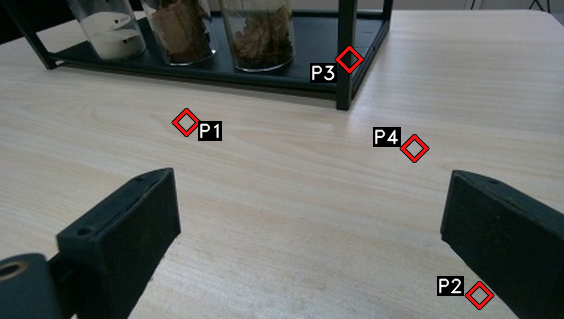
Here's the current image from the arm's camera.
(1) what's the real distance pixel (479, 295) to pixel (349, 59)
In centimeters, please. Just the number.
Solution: 15.7
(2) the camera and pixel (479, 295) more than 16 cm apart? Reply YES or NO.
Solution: NO
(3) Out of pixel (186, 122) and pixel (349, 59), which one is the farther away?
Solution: pixel (186, 122)
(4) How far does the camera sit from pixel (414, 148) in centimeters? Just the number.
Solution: 19.0
